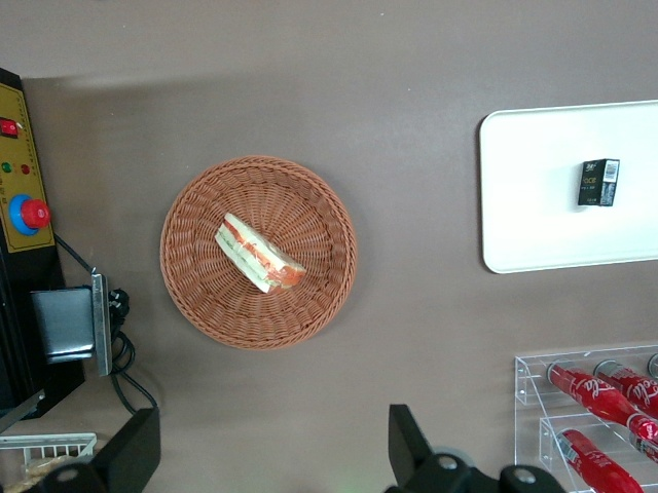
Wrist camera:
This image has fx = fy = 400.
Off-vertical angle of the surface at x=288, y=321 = 46°
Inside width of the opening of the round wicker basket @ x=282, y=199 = 27.0 centimetres
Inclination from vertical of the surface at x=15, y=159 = 5°
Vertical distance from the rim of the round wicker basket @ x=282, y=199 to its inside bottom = 5.0 centimetres
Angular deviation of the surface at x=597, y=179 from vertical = 0°
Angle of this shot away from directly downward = 6°
